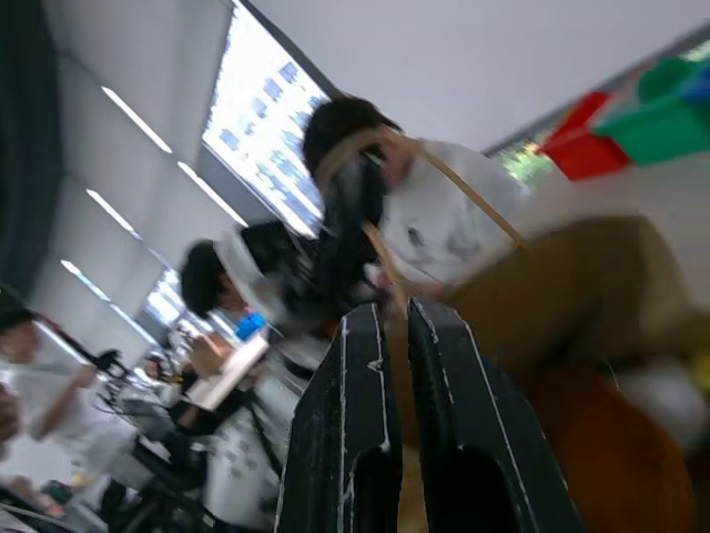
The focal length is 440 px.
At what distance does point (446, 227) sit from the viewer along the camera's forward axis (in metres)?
0.866

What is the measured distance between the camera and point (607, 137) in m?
0.596

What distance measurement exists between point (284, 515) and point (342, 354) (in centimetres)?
2.6

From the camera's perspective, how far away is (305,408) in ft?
0.230

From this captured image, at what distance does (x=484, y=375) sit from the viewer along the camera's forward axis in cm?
6.9

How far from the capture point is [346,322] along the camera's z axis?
83mm

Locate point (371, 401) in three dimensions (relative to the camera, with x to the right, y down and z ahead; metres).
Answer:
(0.003, 0.020, 0.065)

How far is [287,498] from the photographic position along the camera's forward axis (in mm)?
58

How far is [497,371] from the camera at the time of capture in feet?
0.233

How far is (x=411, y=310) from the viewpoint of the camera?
0.093 m

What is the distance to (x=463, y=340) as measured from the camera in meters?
0.076

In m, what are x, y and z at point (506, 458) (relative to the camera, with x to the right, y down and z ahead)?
(0.021, 0.025, 0.058)

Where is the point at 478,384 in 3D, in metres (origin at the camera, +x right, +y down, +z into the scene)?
(0.020, 0.018, 0.067)
